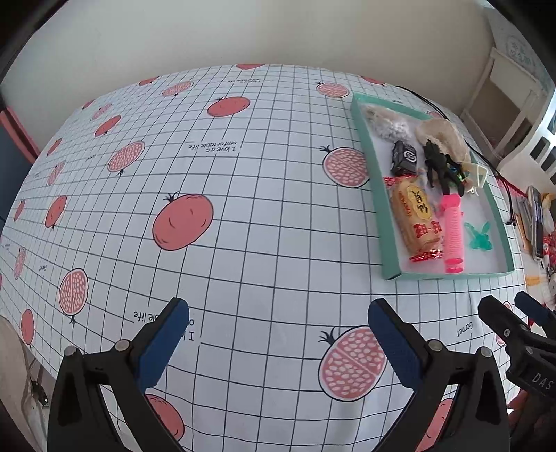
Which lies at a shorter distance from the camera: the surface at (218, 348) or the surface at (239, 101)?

The surface at (218, 348)

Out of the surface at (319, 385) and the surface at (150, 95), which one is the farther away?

The surface at (150, 95)

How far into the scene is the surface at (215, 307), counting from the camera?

0.160m

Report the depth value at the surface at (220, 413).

0.122m

